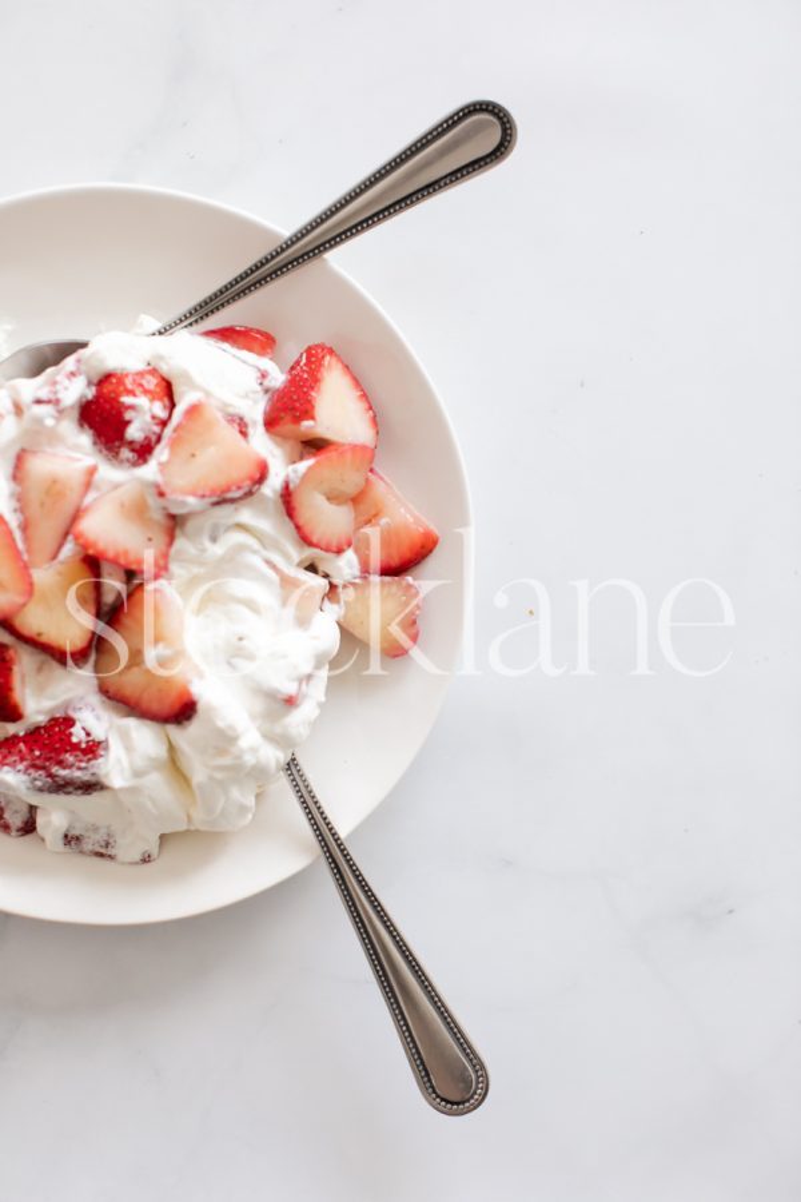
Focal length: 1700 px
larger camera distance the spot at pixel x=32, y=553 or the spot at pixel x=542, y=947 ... The spot at pixel x=542, y=947.
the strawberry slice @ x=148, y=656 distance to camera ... 46.8cm.
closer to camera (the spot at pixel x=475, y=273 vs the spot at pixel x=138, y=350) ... The spot at pixel x=138, y=350.
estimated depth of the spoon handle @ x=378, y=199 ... 48.8cm.
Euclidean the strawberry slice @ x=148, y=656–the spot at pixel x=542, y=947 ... 17.4cm.
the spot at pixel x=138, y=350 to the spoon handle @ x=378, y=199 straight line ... 8.2cm.
